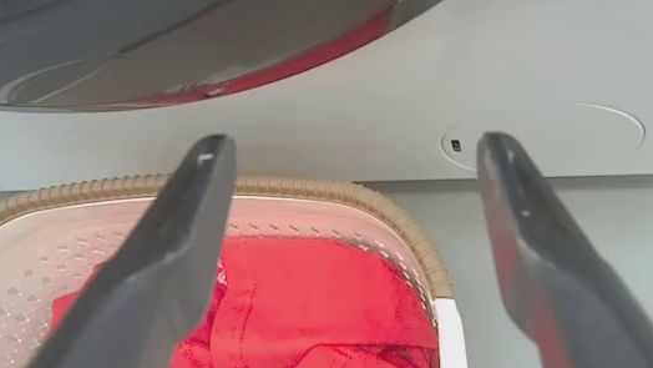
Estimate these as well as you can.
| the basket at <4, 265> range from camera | 0.366 m |
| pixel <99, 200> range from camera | 0.366 m |
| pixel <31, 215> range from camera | 0.363 m |
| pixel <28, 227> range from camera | 0.368 m |
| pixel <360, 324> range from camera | 0.298 m |
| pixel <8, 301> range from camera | 0.371 m |
